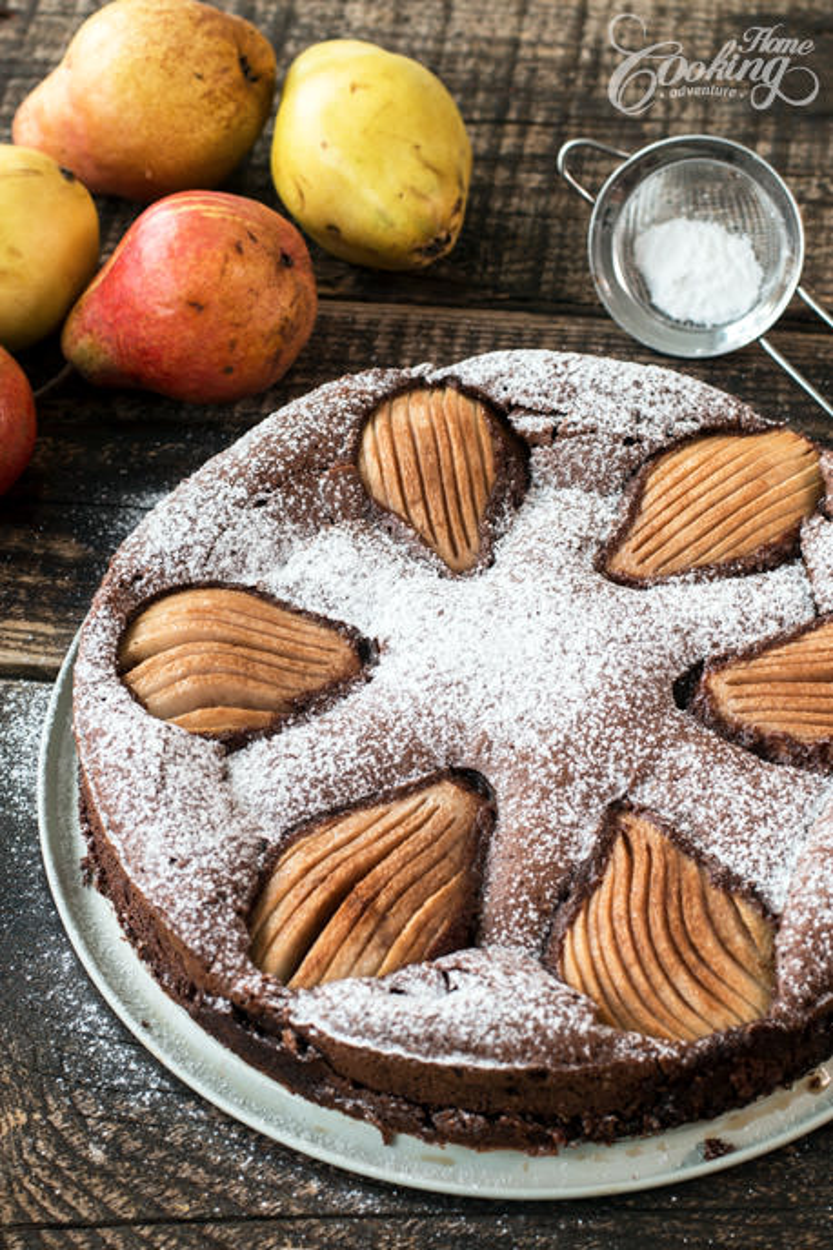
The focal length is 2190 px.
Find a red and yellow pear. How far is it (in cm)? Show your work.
Position in the image: (197, 301)
Edge pixels: (66, 355), (308, 255)
Span in the image = sqrt((308 - 66)**2 + (355 - 255)**2) = 262 px
True span ~ 9.3 cm
Distance from the camera = focal length * true span / span in the image = 2190 * 9.3 / 262 = 77.7 cm
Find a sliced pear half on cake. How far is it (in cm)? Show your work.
Position in the image: (231, 659)
Edge pixels: (119, 659), (362, 661)
Span in the image = sqrt((362 - 119)**2 + (661 - 659)**2) = 243 px
True span ~ 7.5 cm
Distance from the camera = focal length * true span / span in the image = 2190 * 7.5 / 243 = 67.6 cm
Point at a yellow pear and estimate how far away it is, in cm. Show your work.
Position in the image: (371, 155)
Edge pixels: (319, 44), (422, 266)
Span in the image = sqrt((422 - 319)**2 + (266 - 44)**2) = 245 px
True span ~ 9.1 cm
Distance from the camera = focal length * true span / span in the image = 2190 * 9.1 / 245 = 81.3 cm
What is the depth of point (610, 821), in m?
0.644
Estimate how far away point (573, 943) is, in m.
0.622
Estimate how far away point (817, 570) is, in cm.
69.2
